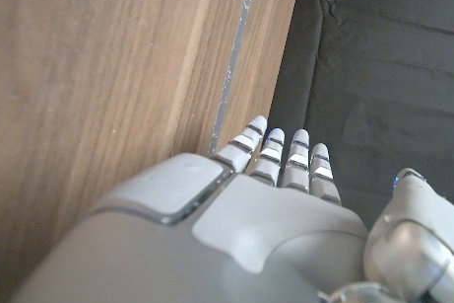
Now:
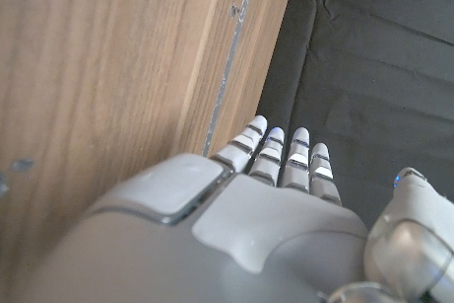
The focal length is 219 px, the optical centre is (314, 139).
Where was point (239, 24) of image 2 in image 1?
[245, 10]
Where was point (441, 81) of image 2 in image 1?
out of view
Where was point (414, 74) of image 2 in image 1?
[433, 72]
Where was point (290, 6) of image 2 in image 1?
[295, 16]
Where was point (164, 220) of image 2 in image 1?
on the gripper
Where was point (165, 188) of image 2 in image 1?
on the gripper
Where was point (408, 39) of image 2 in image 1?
[422, 37]
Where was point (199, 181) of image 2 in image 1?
on the gripper
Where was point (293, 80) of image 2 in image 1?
[304, 90]
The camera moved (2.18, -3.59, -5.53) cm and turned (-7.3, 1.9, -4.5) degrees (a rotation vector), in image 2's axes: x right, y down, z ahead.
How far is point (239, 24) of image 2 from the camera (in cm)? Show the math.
In image 1: (245, 10)
Lens distortion: small, but non-square pixels can throw off triangulation
Depth by eye ≈ 29.0 cm
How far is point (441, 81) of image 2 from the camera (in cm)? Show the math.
In image 1: out of view, so can't triangulate
Depth by eye ≈ 55.9 cm
